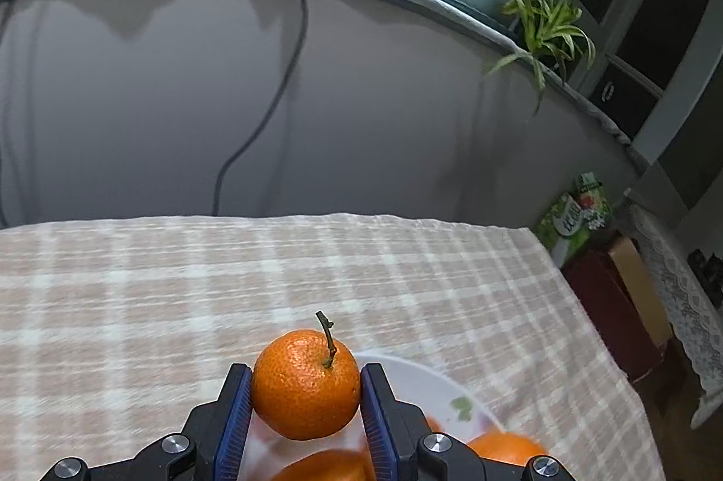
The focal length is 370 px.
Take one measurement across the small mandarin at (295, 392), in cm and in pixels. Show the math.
Real span ≈ 3.7 cm
Endpoints: (259, 416), (353, 355)
Span in pixels = √((353 − 259)² + (416 − 355)²) = 112 px
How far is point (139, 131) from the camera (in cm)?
31.9
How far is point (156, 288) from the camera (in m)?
0.202
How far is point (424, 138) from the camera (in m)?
0.449
